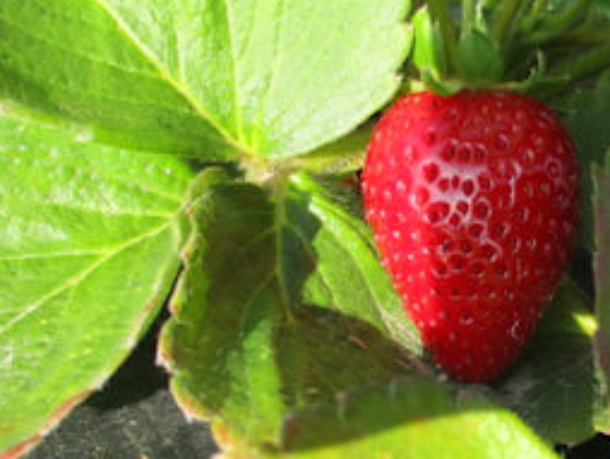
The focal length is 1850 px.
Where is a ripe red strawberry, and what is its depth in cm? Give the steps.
Position in the image: (471, 219)
Endpoints: (464, 92), (483, 380)
Apparent size = √((483 - 464)² + (380 - 92)²) = 289 px
Physical size ≈ 4.2 cm
Depth = focal length × physical size / apparent size = 1850 × 4.2 / 289 = 26.9 cm
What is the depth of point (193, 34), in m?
0.28
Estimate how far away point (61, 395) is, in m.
0.25
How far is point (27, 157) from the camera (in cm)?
28.2
